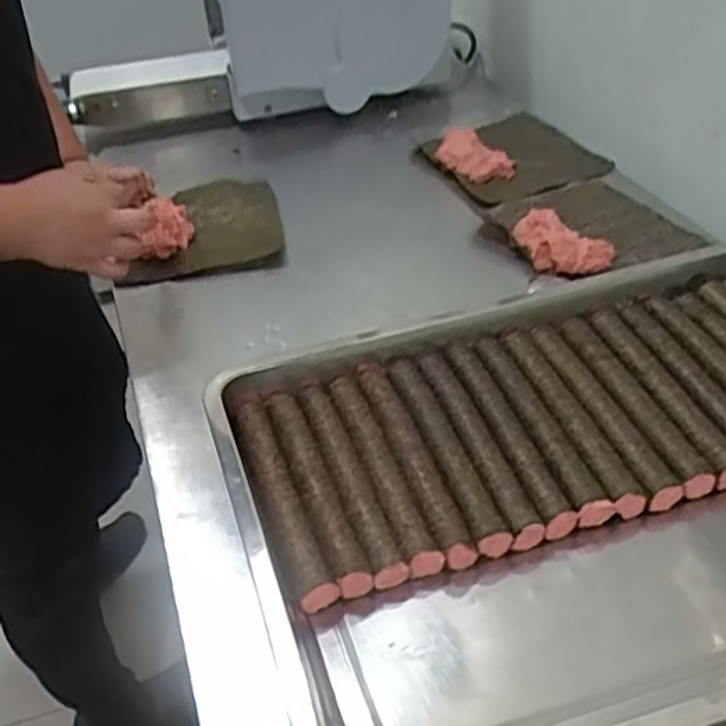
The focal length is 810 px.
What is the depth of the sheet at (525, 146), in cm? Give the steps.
Edge pixels: (419, 145), (614, 167)
Physical span ≈ 23.1 cm
Span in the image = √((614 - 419)² + (167 - 145)²) = 196 px
Distance from the camera = focal length · physical span / span in the image = 810 · 23.1 / 196 = 95.5 cm
